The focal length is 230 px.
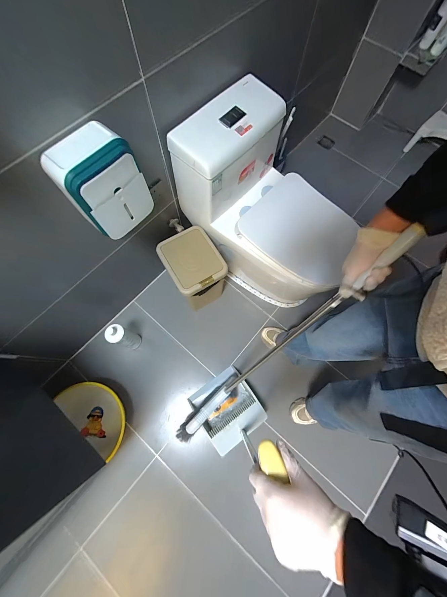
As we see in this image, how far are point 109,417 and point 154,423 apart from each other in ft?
0.708

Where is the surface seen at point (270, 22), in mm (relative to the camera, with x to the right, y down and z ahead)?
(165, -971, 820)

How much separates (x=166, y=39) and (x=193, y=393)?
1.324m

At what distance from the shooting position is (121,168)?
1.708 feet

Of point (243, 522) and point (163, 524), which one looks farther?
point (163, 524)

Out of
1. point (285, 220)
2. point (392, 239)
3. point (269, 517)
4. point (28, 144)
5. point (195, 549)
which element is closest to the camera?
point (269, 517)

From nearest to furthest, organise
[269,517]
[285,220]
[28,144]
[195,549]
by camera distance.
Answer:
[269,517] < [28,144] < [285,220] < [195,549]

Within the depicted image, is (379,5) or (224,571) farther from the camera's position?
(379,5)

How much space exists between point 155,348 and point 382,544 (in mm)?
1026

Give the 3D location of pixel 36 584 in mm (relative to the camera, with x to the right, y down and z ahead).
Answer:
(-700, 1066, 869)

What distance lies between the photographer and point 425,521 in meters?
0.222

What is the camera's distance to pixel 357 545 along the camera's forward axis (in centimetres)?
24.4

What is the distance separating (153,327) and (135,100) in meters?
0.880

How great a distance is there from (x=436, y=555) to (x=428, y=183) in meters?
0.416

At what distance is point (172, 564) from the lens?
1000 mm

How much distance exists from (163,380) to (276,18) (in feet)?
4.789

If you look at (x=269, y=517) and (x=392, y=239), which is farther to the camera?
(x=392, y=239)

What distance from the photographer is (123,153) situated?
510 mm

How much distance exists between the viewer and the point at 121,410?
3.167 feet

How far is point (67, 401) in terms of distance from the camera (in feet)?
3.284

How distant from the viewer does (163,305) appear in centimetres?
123.2

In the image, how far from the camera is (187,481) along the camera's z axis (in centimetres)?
98.5

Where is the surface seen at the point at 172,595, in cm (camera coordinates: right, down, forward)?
(-20.1, 117.8, 92.4)
